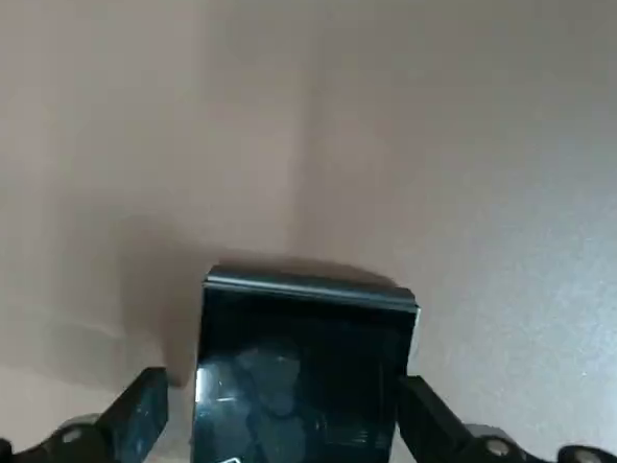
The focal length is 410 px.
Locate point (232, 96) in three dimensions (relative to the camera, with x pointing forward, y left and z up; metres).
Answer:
(0.137, 0.026, 0.045)

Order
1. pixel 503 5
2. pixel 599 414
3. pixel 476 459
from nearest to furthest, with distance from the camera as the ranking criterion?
pixel 476 459 < pixel 503 5 < pixel 599 414

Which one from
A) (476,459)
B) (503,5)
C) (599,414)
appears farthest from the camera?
(599,414)

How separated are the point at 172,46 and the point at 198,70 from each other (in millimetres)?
11

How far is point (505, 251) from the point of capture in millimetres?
144

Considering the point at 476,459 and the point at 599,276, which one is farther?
the point at 599,276

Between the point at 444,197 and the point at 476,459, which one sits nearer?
the point at 476,459

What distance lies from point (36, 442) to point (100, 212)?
0.097 m

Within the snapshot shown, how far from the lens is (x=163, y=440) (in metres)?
0.155

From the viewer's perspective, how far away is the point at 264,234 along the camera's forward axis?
0.471 ft

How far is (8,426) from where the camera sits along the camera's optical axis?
0.510 ft

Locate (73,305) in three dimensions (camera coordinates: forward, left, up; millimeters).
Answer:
(148, 87, -27)

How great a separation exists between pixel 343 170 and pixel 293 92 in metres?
0.031

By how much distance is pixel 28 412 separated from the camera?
15.5 cm

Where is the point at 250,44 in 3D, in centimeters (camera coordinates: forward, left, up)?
(13.4, 1.9, 6.1)

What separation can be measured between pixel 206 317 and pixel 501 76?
12.7cm

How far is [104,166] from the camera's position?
0.141m

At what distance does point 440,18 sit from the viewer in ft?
0.436

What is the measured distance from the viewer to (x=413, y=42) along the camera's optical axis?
13.4 cm

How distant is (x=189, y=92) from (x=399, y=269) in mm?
95

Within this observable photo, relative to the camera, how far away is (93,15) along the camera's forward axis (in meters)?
0.133

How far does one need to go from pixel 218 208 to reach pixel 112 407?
0.069 metres
